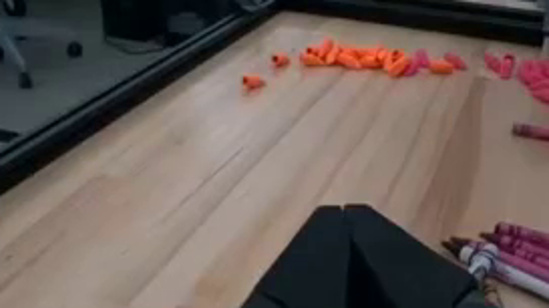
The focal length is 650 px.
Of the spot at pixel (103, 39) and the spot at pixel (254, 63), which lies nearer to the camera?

spot at pixel (254, 63)

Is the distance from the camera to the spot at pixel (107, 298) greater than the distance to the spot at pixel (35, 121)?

No

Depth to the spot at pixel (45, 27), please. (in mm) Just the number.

2848

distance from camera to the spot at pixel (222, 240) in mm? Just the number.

380

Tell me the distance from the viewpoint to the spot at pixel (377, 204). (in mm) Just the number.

417

